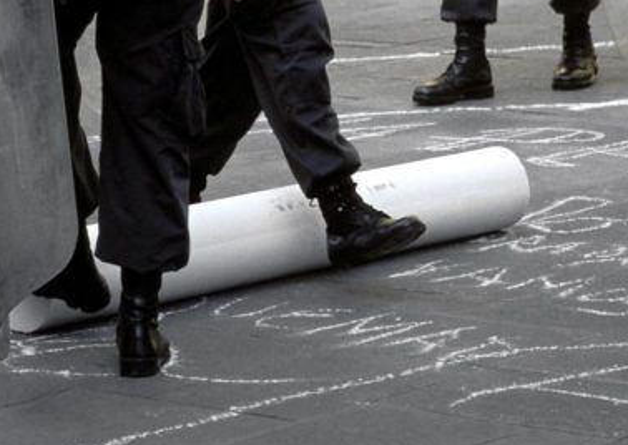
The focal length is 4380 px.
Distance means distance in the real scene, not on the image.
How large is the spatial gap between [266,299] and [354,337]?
74 centimetres

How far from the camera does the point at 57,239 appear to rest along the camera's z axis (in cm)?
881

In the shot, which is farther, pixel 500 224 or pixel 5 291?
pixel 500 224

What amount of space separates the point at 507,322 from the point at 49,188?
142 cm

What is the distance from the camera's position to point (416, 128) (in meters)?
14.4

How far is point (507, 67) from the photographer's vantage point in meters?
16.7

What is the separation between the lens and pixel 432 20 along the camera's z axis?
18944 mm

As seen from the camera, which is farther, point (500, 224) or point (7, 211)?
point (500, 224)

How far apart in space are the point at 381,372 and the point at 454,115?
228 inches

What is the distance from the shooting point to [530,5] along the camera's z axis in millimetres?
19665

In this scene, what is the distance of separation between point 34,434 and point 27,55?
0.83 m

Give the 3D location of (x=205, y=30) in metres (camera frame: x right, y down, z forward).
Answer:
(-0.30, -0.53, 12.19)

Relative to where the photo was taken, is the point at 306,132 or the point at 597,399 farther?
the point at 306,132

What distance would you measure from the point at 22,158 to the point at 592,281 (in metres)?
2.10

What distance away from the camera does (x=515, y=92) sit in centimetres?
1569

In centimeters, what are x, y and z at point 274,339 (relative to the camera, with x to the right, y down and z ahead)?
(-9, 26, 966)

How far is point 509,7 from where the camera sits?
64.1 feet

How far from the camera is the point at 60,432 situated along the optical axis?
27.5ft

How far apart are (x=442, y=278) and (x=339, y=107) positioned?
4539 mm

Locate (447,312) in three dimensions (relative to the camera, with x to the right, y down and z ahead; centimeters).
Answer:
(31, 21, 1005)

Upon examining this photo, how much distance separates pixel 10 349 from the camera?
9599mm
